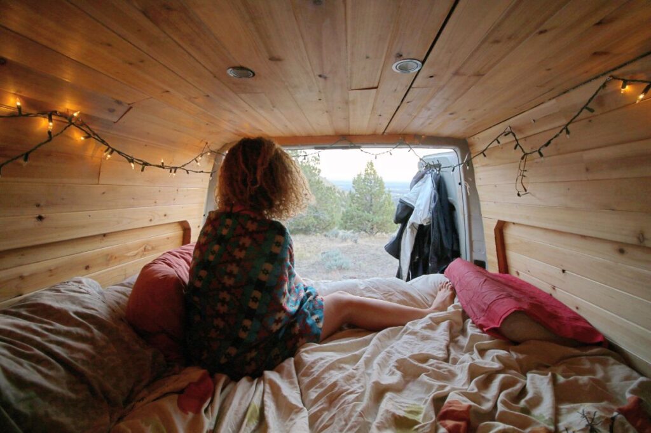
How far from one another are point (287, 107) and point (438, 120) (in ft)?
3.30

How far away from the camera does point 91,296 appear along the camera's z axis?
3.17ft

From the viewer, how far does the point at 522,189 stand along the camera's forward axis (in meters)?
1.62

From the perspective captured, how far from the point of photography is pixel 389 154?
2.40 metres

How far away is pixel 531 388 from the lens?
2.90 ft

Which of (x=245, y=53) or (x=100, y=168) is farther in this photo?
(x=100, y=168)

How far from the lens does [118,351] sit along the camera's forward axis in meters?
0.85

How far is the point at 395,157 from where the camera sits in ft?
8.14

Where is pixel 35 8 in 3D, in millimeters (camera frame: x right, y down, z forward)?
(-756, -543, 686)

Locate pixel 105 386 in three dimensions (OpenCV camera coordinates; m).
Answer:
(-0.64, 0.49, 0.76)

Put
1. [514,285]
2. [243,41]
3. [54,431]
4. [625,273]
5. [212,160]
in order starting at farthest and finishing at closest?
[212,160]
[514,285]
[625,273]
[243,41]
[54,431]

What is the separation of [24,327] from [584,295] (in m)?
2.16

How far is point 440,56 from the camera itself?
955mm

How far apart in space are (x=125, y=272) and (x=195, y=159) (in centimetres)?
93

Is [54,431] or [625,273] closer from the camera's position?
[54,431]

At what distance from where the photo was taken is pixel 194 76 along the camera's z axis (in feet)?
3.64

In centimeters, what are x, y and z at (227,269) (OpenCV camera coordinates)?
(-38, 21, 101)

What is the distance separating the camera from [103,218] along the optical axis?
1.37m

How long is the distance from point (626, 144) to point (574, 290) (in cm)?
73

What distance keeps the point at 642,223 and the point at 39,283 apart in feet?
7.75

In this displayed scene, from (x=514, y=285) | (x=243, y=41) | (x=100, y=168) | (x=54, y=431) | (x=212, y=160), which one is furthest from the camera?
(x=212, y=160)

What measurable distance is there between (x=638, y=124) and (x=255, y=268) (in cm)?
151

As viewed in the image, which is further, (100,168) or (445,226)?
(445,226)
